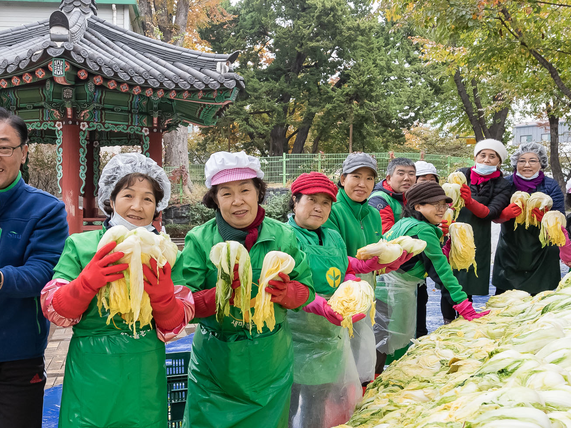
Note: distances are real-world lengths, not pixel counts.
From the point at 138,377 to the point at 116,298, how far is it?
339 mm

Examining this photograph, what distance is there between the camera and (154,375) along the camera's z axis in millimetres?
2299

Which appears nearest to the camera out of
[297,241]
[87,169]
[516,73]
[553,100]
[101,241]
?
[101,241]

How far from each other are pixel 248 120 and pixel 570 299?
24.5 m

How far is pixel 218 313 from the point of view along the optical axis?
259cm

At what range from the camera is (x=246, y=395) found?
2557 mm

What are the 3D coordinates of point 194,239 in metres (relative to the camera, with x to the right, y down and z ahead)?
(-0.43, 0.12, 2.77)

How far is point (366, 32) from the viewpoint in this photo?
1084 inches

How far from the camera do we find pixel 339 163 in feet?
75.8

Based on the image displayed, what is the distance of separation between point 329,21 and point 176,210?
47.0 ft

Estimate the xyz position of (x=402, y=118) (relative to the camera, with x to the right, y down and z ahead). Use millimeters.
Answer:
(5185, -4270, 28840)

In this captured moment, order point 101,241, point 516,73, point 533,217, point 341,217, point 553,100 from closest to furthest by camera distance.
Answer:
point 101,241
point 341,217
point 533,217
point 516,73
point 553,100

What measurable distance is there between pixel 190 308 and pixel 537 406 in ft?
4.32

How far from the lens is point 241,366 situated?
8.41 feet

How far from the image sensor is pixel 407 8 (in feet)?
36.6

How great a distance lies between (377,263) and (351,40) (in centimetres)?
2491

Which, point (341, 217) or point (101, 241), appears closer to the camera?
point (101, 241)

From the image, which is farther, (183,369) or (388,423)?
(183,369)

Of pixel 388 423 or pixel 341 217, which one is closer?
pixel 388 423

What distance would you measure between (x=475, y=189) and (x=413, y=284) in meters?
1.63

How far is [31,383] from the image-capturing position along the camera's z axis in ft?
8.23

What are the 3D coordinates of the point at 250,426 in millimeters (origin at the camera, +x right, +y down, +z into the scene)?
(-162, 937, 2560)

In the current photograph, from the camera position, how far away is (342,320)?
9.68 ft
